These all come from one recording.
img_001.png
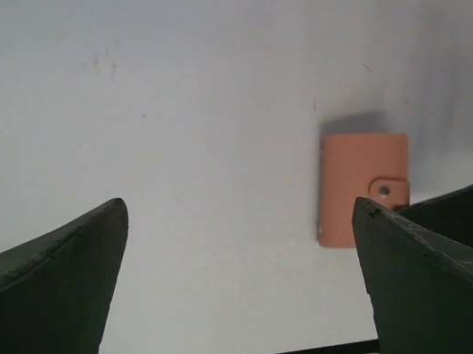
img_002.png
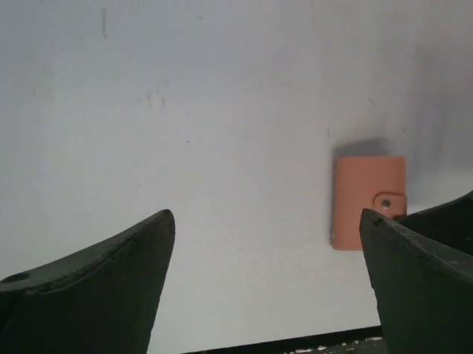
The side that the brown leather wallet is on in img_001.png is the right.
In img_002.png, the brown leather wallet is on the right.
